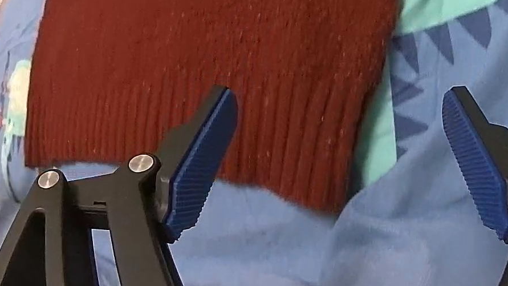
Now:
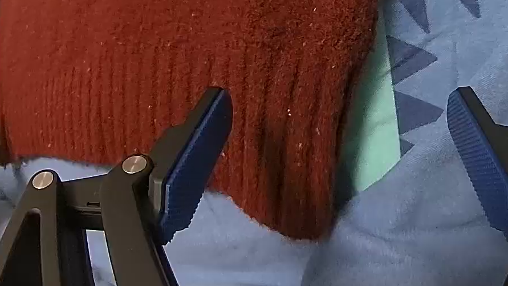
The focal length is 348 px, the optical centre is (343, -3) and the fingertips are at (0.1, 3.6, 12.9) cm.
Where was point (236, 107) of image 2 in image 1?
[282, 117]
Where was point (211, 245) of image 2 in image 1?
[241, 232]
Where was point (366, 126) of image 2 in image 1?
[374, 134]
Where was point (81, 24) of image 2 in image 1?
[141, 54]
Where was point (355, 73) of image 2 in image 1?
[368, 96]
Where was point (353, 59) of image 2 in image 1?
[367, 87]
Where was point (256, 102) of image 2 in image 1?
[298, 113]
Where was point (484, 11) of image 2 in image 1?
[457, 59]
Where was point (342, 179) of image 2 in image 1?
[355, 173]
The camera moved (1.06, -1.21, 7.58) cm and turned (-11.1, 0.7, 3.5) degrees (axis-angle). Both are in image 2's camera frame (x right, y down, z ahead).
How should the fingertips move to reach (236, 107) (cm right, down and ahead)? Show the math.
In image 1: (282, 117)
Lens distortion: large, but it mostly cancels out here
With the camera's turn undone = (282, 117) rotated by (11.1, -0.7, -3.5) degrees = (286, 49)
Parallax in y = 49 − 107 = -58 px
Pixels from centre = 49 − (-3) = 52 px
Depth = (focal length × move down − pixels from centre × move ahead) ÷ parallax = (348 × (-1.21) − 52 × 7.58) ÷ (-58) = (-421.08 − 394.16) ÷ (-58) = -815.24 ÷ (-58) = 14.1 cm
Right of the camera ≈ -4.6 cm
Down from the camera ≈ 4.8 cm
Offset = (right, down, depth) − fingertips = (-4.6, 4.8, 14.1) − (0.1, 3.6, 12.9) = (-4.7, 1.2, 1.2) cm
If I closed now, would that point be between the fingertips? maybe
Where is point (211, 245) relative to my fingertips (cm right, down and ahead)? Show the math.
In image 1: (241, 232)
Lens distortion: too large to triangulate
Estimated depth ≈ 14.9 cm
Right of the camera ≈ -7.4 cm
Down from the camera ≈ 13.9 cm
Offset = (right, down, depth) − fingertips = (-7.4, 13.9, 14.9) − (0.1, 3.6, 12.9) = (-7.5, 10.3, 2.0) cm
If I closed now, would that point be between the fingertips? no
